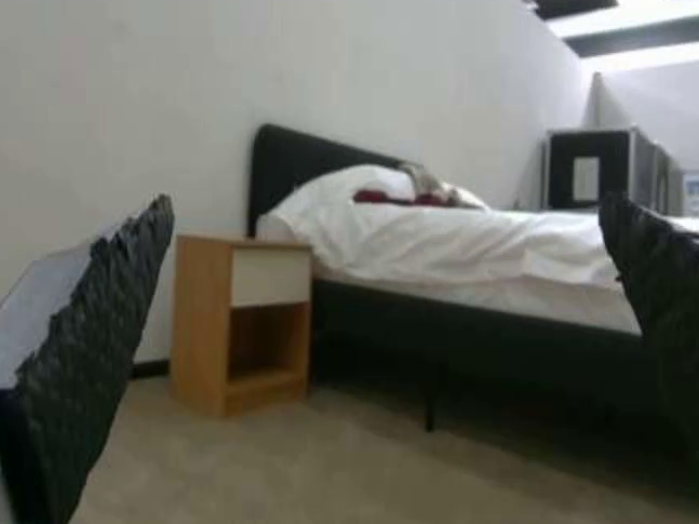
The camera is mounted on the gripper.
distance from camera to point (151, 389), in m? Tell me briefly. The depth is 1.92 m.
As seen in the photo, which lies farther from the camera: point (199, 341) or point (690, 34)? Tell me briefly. The farther one is point (690, 34).
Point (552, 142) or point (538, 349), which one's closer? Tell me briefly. Point (538, 349) is closer to the camera.
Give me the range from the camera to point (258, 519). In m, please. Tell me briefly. Maybe 1.16 m.
